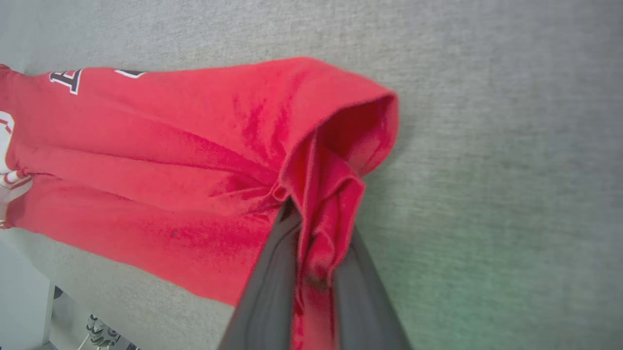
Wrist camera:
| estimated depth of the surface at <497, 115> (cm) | 8.2 |
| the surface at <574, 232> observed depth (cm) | 7.3 |
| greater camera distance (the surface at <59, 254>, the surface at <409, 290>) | surface at <59, 254> |
